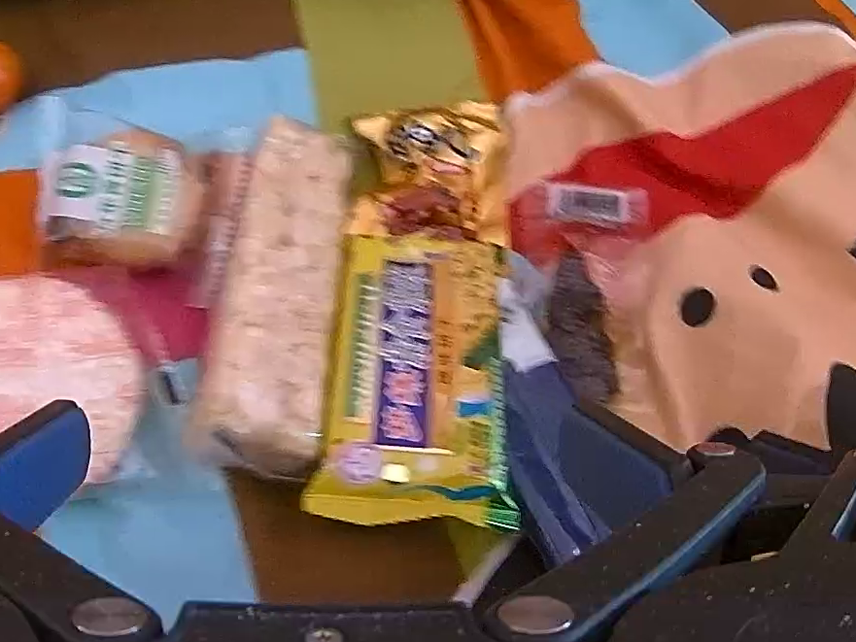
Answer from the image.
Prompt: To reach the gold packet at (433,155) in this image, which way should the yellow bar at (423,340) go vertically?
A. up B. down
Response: A

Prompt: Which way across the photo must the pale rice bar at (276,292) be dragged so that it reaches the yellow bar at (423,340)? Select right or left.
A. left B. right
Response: B

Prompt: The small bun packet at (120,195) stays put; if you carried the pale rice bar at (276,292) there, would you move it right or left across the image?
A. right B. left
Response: B

